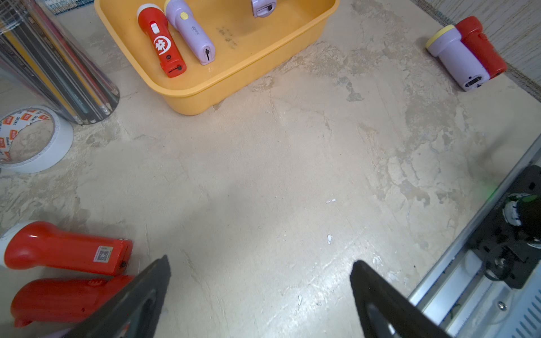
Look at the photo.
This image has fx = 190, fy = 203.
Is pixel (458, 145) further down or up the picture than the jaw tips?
up
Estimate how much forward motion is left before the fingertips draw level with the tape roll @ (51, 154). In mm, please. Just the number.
176
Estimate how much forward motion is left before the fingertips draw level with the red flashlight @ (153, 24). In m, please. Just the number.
0.313
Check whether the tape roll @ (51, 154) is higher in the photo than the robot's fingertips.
yes
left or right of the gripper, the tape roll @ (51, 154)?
left
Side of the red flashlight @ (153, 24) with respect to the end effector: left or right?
left
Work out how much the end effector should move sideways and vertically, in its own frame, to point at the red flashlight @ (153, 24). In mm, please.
left by 181, then up by 140
